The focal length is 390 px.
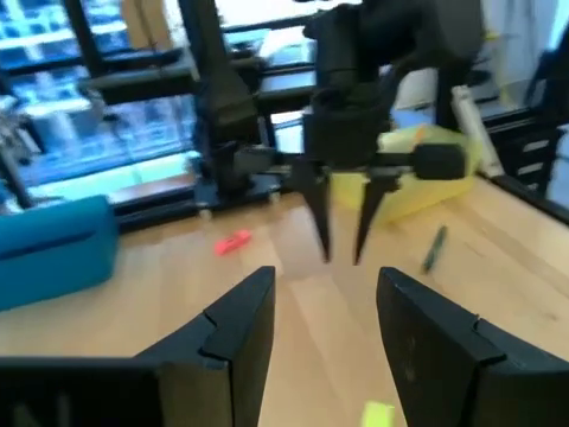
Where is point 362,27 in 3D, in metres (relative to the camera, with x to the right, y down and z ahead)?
(0.059, -0.141, 0.291)

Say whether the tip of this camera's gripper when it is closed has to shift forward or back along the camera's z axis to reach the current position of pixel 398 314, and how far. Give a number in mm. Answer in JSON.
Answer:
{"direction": "back", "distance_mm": 24}

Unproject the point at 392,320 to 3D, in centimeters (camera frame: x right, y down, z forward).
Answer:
(2.5, 2.5, 8.9)

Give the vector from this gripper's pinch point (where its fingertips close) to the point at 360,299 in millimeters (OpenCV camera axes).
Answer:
(64, 67, 275)

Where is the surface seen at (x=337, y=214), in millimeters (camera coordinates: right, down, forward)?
(73, 1, 532)

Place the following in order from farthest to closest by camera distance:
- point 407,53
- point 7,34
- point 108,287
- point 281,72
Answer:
point 7,34
point 281,72
point 108,287
point 407,53

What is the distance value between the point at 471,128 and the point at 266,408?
494 millimetres

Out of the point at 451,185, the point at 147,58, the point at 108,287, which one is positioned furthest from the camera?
the point at 147,58

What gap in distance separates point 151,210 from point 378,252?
34.6 centimetres

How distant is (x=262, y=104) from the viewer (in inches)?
36.45

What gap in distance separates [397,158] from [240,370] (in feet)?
0.902

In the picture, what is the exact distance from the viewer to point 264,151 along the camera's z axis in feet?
1.071

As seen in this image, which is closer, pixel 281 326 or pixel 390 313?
pixel 390 313

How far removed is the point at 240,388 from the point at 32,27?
11.404 ft

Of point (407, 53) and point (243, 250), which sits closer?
point (407, 53)

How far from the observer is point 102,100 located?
0.961 metres

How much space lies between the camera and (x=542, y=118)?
26.44 inches

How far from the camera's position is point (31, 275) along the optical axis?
436mm

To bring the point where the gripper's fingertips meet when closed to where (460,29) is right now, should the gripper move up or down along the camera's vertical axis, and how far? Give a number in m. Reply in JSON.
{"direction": "up", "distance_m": 0.144}

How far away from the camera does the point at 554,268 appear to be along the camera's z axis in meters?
0.381

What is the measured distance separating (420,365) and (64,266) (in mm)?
462

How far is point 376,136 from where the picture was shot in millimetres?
257

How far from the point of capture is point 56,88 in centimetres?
295.6

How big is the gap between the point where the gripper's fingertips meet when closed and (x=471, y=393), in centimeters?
5.4

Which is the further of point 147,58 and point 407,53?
point 147,58

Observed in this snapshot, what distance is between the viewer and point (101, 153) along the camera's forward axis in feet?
10.362

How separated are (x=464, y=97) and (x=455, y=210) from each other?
201mm
